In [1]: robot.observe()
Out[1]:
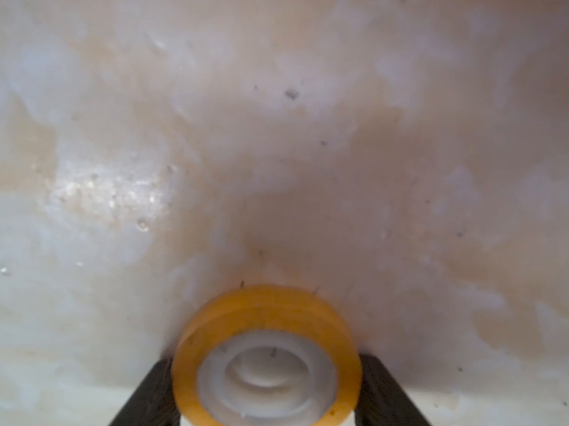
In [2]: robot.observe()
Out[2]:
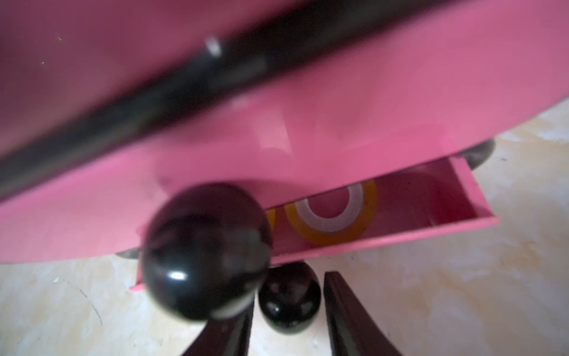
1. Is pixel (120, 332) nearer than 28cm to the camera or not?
Yes.
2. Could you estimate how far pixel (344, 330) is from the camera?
7.2cm.
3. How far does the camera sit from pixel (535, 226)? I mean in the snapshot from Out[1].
8.7cm.
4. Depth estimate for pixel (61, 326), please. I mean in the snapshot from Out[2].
18.1cm.
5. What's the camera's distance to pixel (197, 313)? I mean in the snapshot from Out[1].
8.6cm.
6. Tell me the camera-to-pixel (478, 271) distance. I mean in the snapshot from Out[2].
10.4cm.
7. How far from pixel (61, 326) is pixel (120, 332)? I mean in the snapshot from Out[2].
7.2cm.
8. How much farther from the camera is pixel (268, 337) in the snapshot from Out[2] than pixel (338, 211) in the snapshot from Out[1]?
4.5cm.
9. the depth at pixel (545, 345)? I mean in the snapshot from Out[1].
10.4cm.
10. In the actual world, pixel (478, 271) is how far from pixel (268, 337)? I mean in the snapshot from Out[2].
12.4cm.
